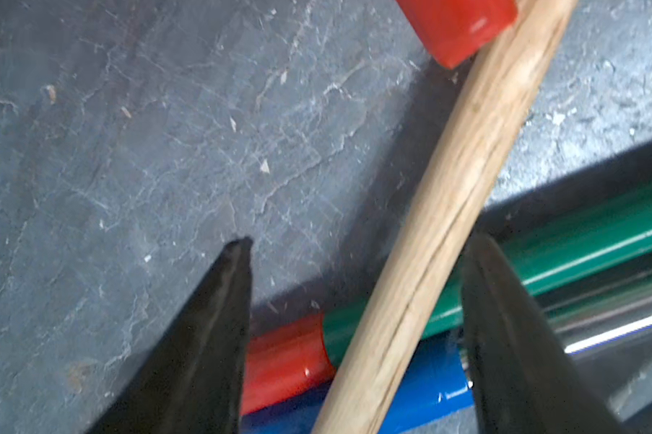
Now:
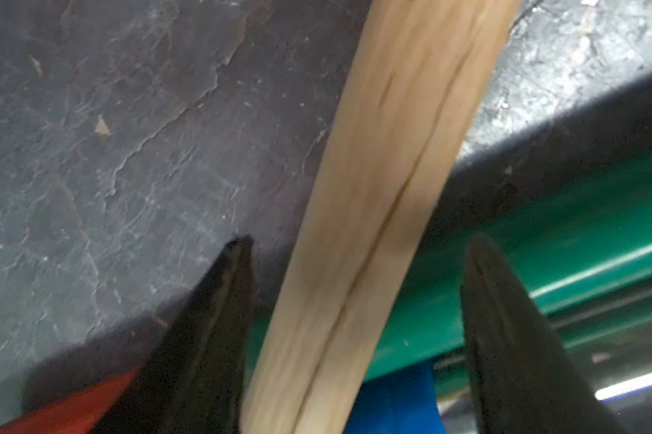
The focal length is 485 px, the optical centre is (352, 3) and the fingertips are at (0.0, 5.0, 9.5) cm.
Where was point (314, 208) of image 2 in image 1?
[404, 229]
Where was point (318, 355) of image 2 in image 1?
[397, 322]
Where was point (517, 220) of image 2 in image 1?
[511, 243]
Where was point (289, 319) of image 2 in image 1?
[380, 299]
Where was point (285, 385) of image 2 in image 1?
[375, 340]
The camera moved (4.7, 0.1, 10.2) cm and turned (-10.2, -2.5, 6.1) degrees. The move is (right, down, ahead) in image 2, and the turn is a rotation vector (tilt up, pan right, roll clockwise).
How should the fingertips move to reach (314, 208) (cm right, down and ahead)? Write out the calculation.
Match in image 1: (404, 229)
Lens distortion: small
With the camera's turn undone = (404, 229) rotated by (10.2, 2.5, -6.1) degrees = (440, 125)
Shift in x = 440 − 314 = 126 px
Pixels from centre = 440 − 352 = 88 px
Depth = (focal length × move right − pixels from centre × move ahead) / shift = (485 × 4.7 − 88 × 10.2) / 126 = (2279.5 − 897.6) / 126 = 1381.9 / 126 = 11.0 cm
Right of the camera ≈ -0.9 cm
Down from the camera ≈ 4.4 cm
From the fingertips = (right, down, depth) − fingertips = (-0.9, 4.4, 11.0) − (0.0, 5.0, 9.5) = (-0.9, -0.6, 1.5) cm
If I closed now, would that point be between the fingertips? no
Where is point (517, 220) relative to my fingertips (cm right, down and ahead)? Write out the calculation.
Match in image 1: (511, 243)
Lens distortion: small, but non-square pixels can throw off triangulation
Estimated depth ≈ 12.0 cm
Right of the camera ≈ 4.1 cm
Down from the camera ≈ 5.0 cm
From the fingertips = (right, down, depth) − fingertips = (4.1, 5.0, 12.0) − (0.0, 5.0, 9.5) = (4.1, 0.0, 2.5) cm
If I closed now, would that point be between the fingertips? no
